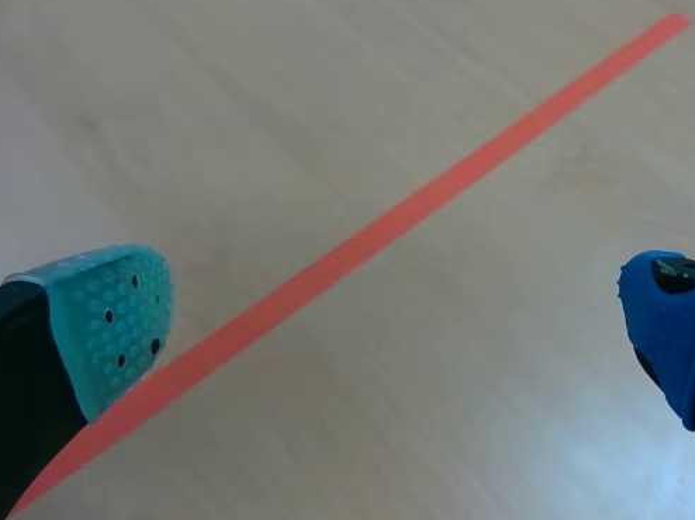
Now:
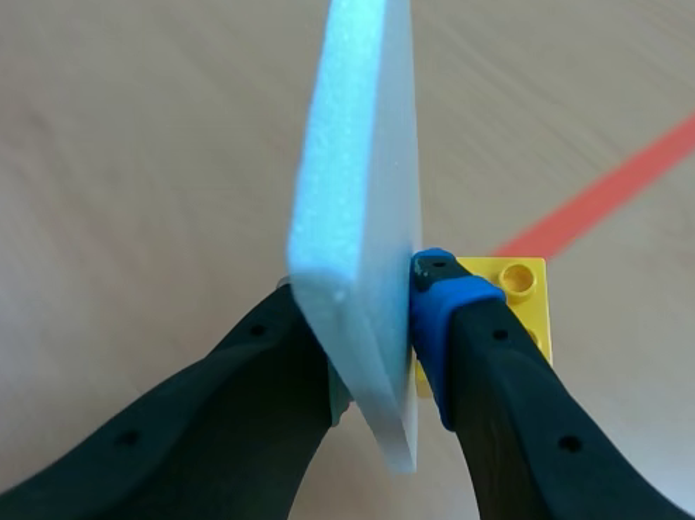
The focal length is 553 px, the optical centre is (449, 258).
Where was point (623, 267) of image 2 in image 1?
[523, 192]
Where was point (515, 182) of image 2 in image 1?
[442, 133]
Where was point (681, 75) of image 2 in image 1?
[600, 22]
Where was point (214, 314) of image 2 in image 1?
[218, 249]
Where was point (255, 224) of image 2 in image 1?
[244, 185]
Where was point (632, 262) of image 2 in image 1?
[531, 187]
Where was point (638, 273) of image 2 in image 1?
[534, 195]
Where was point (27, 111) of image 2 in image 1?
[81, 119]
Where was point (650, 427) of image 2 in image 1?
[528, 306]
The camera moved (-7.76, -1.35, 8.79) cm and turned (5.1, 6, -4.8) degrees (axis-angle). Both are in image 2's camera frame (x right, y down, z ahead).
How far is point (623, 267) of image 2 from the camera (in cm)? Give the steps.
Match in image 1: (523, 192)
Lens distortion: small
Without the rotation = (523, 192) rotated by (-5.1, -6, 4.8) degrees = (468, 246)
Parallax in x = 468 - 623 = -155 px
Pixels from centre = 468 - 449 = 19 px
Depth = (focal length × move right - pixels from centre × move ahead) / parallax = (553 × (-7.76) - 19 × 8.79) / (-155) = (-4291.28 - 167.01) / (-155) = -4458.29 / (-155) = 28.8 cm
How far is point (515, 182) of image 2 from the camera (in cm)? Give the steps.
Match in image 1: (442, 133)
Lens distortion: small
Without the rotation = (442, 133) rotated by (-5.1, -6, 4.8) degrees = (393, 181)
Parallax in x = 393 - 515 = -122 px
Pixels from centre = 393 - 449 = -56 px
Depth = (focal length × move right - pixels from centre × move ahead) / parallax = (553 × (-7.76) - (-56) × 8.79) / (-122) = (-4291.28 - (-492.24)) / (-122) = -3799.04 / (-122) = 31.1 cm
